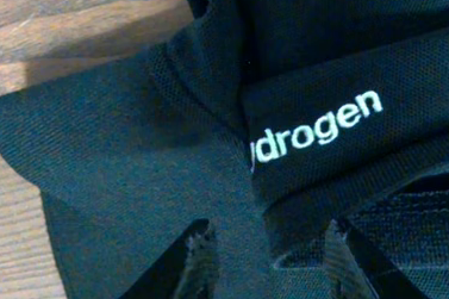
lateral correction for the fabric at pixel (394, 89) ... right
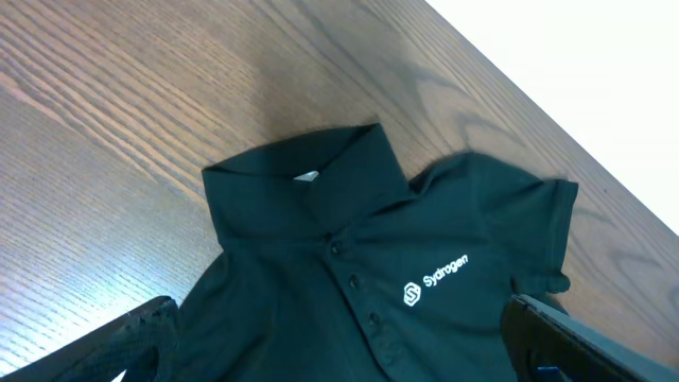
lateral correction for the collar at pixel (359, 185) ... right
